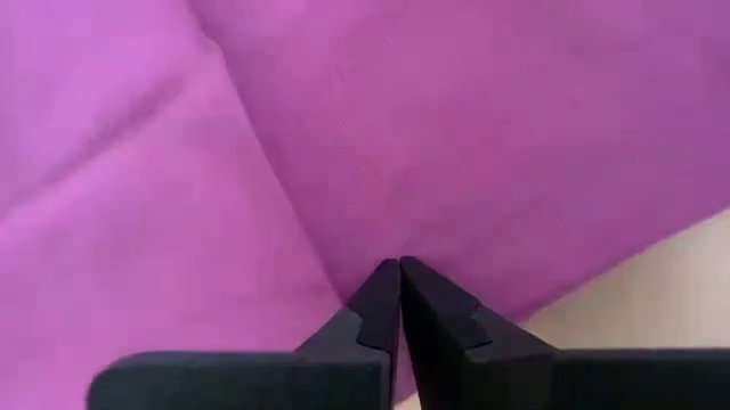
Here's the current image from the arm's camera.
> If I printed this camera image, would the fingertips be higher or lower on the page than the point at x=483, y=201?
The fingertips are lower in the camera image.
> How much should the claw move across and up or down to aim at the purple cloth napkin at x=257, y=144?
0.047 meters to the left and 0.034 meters up to line up with the purple cloth napkin at x=257, y=144.
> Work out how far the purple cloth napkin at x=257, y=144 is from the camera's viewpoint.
Approximately 0.123 meters.
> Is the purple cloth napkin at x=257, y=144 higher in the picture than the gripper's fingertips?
Yes.
